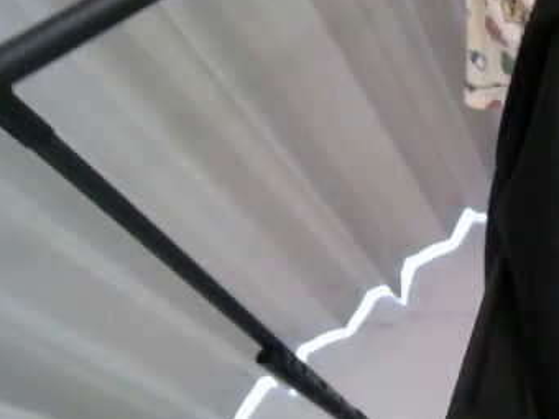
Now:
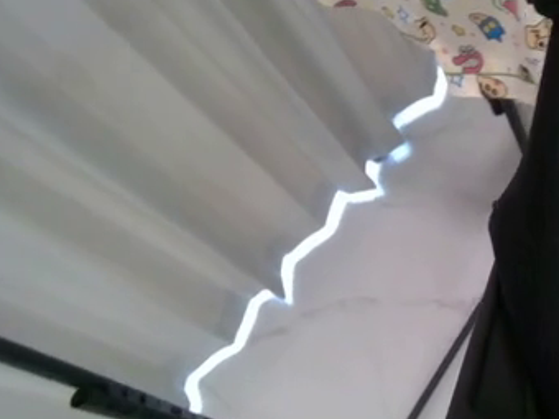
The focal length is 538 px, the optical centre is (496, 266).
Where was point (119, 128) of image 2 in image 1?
[308, 121]
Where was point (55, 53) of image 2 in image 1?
[281, 52]
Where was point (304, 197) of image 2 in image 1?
[439, 209]
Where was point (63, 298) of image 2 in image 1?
[226, 254]
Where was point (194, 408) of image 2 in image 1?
hidden
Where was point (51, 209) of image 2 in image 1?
[240, 179]
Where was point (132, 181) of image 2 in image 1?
[306, 167]
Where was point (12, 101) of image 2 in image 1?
[240, 86]
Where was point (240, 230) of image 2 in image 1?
[377, 227]
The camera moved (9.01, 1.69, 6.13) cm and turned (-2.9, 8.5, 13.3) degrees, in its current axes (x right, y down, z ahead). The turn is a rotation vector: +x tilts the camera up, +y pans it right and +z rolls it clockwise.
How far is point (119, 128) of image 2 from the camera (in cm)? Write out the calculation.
In image 1: (308, 121)
Lens distortion: too large to triangulate
Depth ≈ 112.3 cm
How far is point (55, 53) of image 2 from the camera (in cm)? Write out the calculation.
In image 1: (281, 52)
Lens distortion: too large to triangulate
Depth ≈ 98.4 cm
